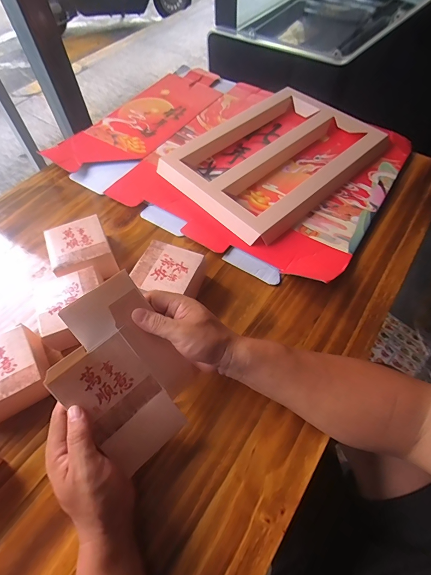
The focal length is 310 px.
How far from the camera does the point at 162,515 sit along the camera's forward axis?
33.5cm

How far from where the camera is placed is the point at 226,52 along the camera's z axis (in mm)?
1456

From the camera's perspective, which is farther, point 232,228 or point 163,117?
point 163,117

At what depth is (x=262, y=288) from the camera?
1.578 feet

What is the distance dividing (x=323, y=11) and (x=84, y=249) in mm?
2114

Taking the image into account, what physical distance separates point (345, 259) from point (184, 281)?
264 mm

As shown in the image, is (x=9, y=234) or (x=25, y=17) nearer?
(x=9, y=234)

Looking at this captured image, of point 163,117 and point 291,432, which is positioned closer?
point 291,432

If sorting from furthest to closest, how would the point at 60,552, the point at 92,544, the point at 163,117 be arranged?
the point at 163,117 > the point at 60,552 > the point at 92,544

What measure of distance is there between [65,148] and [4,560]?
2.219 ft

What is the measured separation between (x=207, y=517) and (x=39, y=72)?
1175 millimetres

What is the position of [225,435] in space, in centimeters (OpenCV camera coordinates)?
(1.2, 18.1, 37.6)

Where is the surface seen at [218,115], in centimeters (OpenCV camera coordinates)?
(0.7, -40.7, 73.2)

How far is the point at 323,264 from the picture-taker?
49.3 centimetres

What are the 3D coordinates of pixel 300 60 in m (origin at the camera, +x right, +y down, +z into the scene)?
(0.338, -0.898, 1.222)

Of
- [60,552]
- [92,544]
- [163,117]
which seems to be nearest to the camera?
[92,544]

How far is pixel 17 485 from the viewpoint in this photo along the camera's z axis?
1.161ft

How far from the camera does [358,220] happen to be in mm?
540

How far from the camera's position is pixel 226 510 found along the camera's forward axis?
33.7cm

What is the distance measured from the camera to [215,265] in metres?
0.505

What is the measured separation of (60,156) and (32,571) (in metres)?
0.661

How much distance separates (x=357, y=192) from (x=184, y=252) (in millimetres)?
361

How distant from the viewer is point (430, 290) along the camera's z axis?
1401 millimetres
